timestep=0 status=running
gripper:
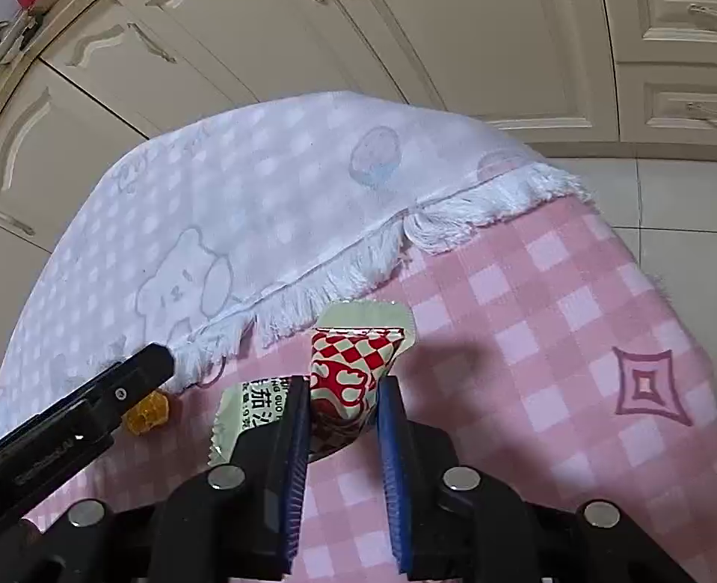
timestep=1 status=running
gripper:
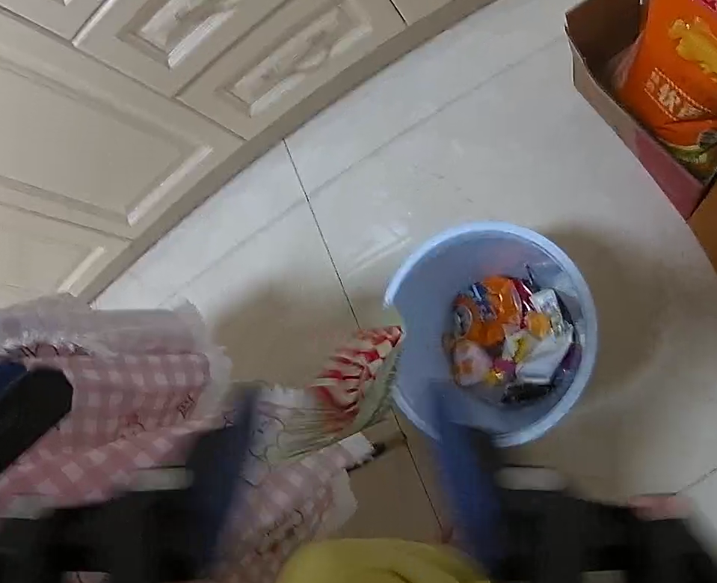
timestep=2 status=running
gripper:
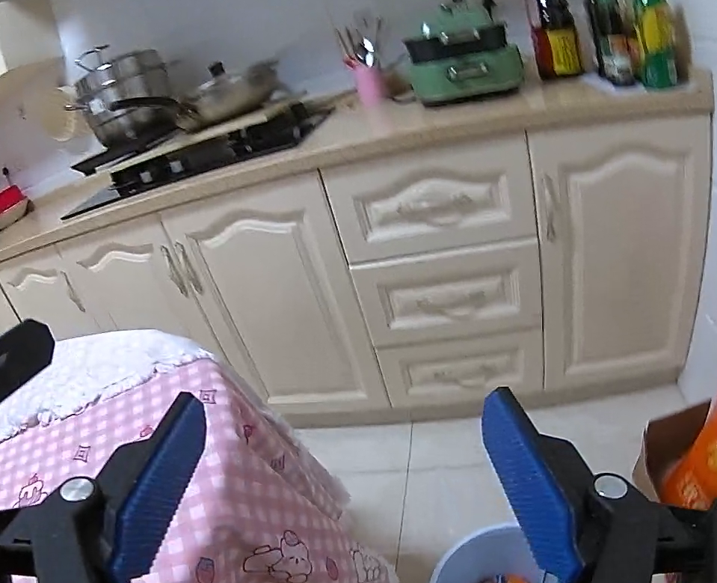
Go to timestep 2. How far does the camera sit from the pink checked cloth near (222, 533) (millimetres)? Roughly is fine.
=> approximately 309 mm
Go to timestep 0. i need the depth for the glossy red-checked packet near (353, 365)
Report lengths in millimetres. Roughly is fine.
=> approximately 123 mm
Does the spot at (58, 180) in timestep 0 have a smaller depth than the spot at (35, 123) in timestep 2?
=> yes
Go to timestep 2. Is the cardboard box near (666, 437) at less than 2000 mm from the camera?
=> yes
